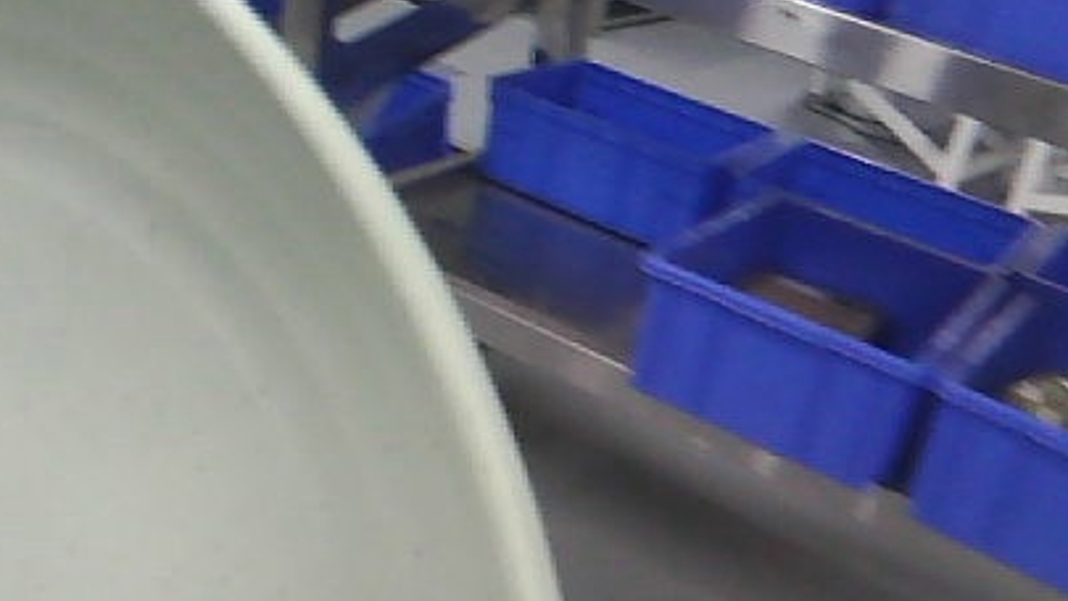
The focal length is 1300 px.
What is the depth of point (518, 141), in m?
2.075
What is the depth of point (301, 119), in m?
0.116
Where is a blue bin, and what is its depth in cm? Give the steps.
Pixel: (831, 399)
Opposite edges: (648, 260), (925, 382)
Span in pixels = sqrt((925 - 648)^2 + (382 - 260)^2) = 303 px
Actual span: about 36.9 cm
Depth = focal length * actual span / span in pixels = 1300 * 36.9 / 303 = 158.3 cm
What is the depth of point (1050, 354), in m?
1.715
